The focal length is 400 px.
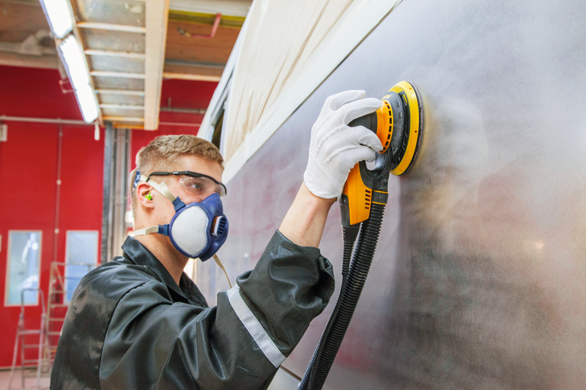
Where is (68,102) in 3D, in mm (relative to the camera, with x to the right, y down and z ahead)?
(-4358, -1791, 7797)

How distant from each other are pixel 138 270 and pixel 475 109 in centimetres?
97

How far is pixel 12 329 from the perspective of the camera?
23.2 ft

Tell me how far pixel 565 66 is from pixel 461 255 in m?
0.29

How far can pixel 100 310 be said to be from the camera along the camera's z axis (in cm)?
94

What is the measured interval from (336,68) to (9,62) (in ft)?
25.3

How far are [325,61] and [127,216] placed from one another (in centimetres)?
655

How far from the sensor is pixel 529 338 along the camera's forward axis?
1.62 ft

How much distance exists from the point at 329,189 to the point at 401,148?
162 mm

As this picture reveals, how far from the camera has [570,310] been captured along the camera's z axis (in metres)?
0.45

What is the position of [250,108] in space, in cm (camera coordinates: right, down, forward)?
(-22, -45, 207)

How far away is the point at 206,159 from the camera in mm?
1475

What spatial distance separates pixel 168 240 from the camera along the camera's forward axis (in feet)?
4.66

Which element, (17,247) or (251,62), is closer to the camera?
(251,62)

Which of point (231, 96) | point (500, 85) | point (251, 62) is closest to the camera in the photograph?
point (500, 85)

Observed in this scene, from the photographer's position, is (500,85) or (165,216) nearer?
(500,85)

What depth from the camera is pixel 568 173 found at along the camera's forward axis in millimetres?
456

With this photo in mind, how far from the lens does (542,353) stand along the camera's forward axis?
0.48 meters

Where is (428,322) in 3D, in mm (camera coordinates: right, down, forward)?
(226, 212, 669)

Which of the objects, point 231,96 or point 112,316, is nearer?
point 112,316

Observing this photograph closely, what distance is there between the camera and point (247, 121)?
85.5 inches

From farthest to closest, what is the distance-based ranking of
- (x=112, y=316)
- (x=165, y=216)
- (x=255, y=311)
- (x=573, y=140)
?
1. (x=165, y=216)
2. (x=112, y=316)
3. (x=255, y=311)
4. (x=573, y=140)

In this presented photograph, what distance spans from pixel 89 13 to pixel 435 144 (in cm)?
378
